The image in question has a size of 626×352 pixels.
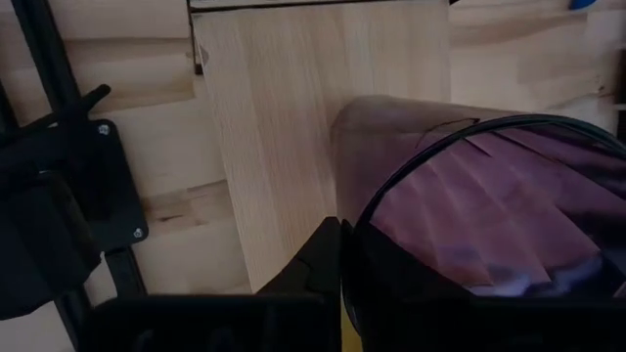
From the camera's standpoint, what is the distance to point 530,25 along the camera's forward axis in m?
0.463

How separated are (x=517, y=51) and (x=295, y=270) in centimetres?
54.5

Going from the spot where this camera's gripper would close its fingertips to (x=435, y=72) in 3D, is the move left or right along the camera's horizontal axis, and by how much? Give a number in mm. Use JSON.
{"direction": "right", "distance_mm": 88}

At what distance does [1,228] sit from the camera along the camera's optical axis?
16.3cm

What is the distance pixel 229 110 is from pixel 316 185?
8.3 cm

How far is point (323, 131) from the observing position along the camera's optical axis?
234 millimetres

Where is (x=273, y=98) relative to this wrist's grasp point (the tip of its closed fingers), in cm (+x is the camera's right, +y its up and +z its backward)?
(-3.9, 7.4, -10.6)

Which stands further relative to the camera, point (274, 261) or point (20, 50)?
point (20, 50)

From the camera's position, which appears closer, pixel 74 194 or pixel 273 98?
pixel 273 98

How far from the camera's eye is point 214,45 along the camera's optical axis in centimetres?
19.5

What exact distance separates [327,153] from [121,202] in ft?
0.695

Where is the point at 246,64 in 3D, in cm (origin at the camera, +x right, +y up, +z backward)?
(-4.4, 7.4, -20.4)

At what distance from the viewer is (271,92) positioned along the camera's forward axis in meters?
0.214

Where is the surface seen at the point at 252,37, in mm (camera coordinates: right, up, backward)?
(-40, 90, -202)

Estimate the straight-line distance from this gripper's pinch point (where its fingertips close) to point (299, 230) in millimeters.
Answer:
139

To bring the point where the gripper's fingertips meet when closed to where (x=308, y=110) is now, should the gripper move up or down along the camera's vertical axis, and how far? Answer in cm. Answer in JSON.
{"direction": "up", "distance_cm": 6.8}

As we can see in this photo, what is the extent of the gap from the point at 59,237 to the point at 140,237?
12.4 centimetres

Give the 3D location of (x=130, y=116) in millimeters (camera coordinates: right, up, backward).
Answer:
(-181, 61, -307)

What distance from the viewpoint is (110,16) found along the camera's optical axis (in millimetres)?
283

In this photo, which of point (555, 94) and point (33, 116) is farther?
point (555, 94)

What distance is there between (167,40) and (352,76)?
194 mm

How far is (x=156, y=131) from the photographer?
1.046 feet

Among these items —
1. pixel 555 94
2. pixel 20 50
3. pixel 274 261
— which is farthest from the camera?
pixel 555 94

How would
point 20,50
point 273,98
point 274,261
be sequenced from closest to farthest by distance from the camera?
1. point 273,98
2. point 274,261
3. point 20,50

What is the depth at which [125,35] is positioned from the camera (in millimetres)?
291

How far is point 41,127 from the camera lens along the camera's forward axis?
0.267 meters

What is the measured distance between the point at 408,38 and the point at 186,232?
0.295 metres
